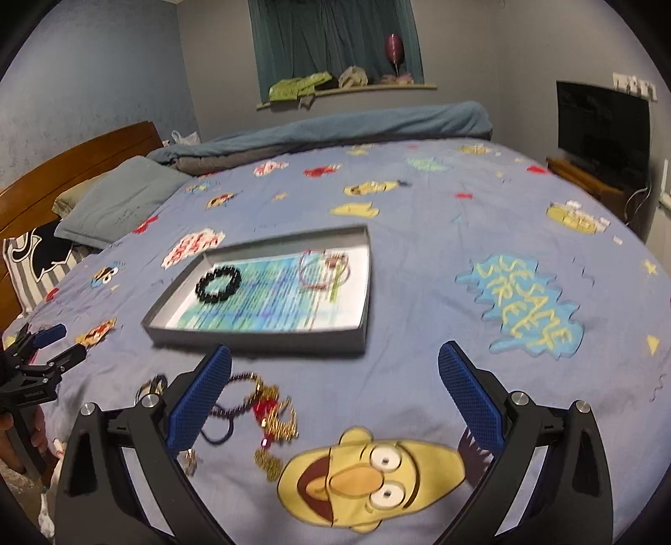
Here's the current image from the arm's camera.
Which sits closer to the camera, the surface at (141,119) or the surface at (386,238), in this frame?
the surface at (386,238)
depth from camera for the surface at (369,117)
roughly 104.1 cm
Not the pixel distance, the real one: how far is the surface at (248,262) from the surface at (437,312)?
roughly 29.9 cm
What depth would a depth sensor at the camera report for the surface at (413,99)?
roughly 179.6 cm
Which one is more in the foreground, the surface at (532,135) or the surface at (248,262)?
the surface at (248,262)
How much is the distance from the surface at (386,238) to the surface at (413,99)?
roughly 215.1 cm
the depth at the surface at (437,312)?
roughly 24.7 cm
